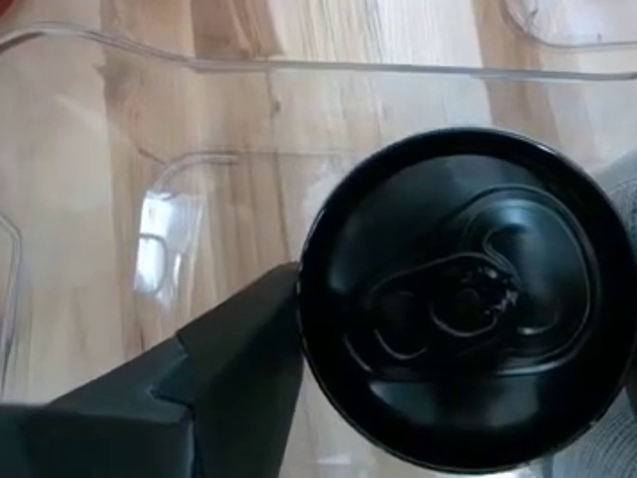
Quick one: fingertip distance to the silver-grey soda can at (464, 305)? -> 2.1 cm
